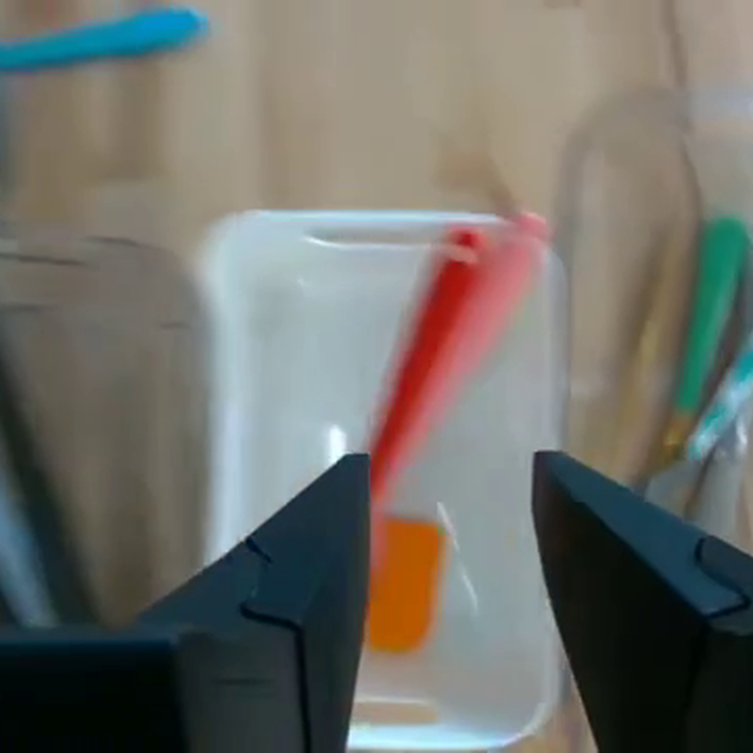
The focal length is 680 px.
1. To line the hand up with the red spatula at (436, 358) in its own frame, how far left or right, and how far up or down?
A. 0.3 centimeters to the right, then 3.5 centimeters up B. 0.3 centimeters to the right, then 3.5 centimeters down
B
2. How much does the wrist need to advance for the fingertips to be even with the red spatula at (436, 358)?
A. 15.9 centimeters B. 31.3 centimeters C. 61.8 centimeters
A
